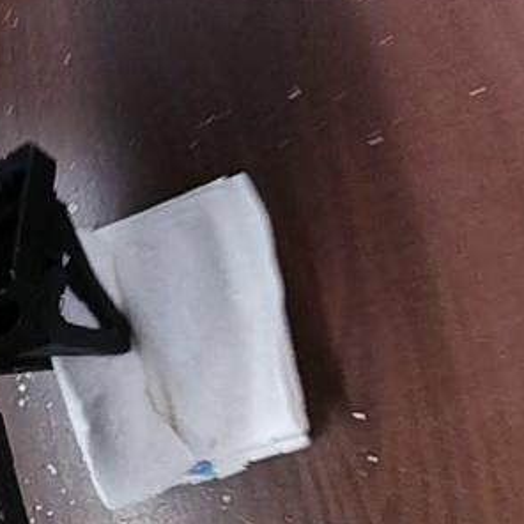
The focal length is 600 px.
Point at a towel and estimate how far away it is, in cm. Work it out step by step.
Pixel: (204, 400)
Endpoints: (138, 215), (215, 476)
Apparent span = √((215 − 138)² + (476 − 215)²) = 272 px
Real span ≈ 13.2 cm
Depth = focal length × real span / apparent span = 600 × 13.2 / 272 = 29.1 cm
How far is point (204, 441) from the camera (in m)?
0.27
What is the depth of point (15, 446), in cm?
31.5
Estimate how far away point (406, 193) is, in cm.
27.0
